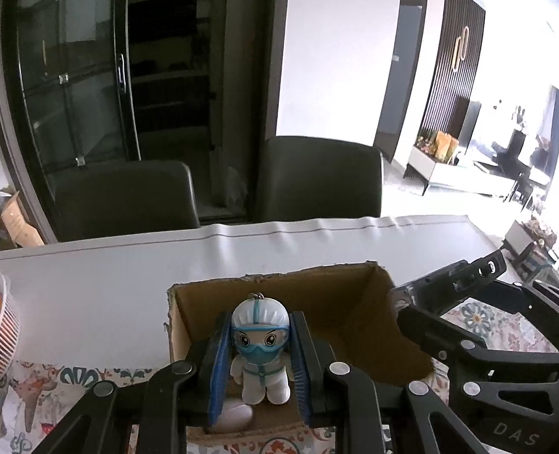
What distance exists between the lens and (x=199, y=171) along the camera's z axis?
2105 millimetres

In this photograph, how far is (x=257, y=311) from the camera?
0.104 meters

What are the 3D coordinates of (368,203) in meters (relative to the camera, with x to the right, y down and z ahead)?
(0.275, -0.077, 0.782)

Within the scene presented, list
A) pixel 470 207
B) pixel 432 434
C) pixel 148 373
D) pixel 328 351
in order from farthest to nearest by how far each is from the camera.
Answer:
1. pixel 470 207
2. pixel 148 373
3. pixel 328 351
4. pixel 432 434

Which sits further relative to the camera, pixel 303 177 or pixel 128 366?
pixel 303 177

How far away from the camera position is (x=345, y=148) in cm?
73.1

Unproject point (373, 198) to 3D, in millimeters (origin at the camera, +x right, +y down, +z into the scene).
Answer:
(290, -92, 781)

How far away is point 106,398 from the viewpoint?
5.0 centimetres

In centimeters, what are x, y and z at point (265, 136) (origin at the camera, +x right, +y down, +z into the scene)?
(-6.3, -46.3, 128.8)

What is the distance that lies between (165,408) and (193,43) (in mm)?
2975

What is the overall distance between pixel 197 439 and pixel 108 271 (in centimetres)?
39.3

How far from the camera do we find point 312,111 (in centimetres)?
126.6

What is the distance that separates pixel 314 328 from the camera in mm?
357

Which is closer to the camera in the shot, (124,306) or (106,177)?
(124,306)

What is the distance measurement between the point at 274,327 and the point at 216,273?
1.212 feet

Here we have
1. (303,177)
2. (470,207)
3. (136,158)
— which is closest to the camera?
(303,177)

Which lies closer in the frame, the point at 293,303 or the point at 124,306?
the point at 293,303

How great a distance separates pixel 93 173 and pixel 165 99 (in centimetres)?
249.4

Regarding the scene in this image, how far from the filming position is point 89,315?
0.339 meters

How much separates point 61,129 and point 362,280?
1.597 metres

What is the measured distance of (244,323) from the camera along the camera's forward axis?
0.329ft

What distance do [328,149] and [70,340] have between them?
2.476 feet

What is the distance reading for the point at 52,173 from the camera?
1138 millimetres
